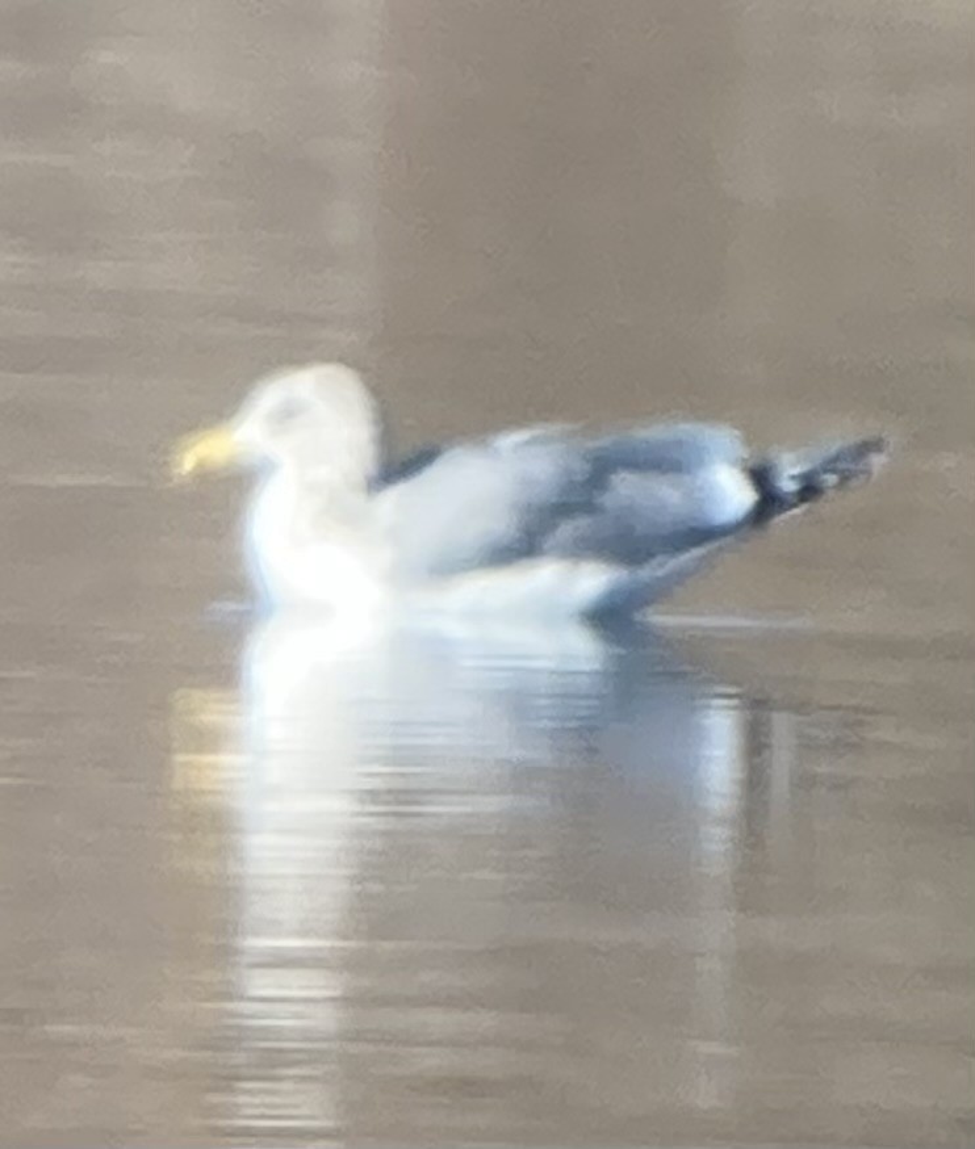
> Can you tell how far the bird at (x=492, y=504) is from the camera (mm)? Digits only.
2535
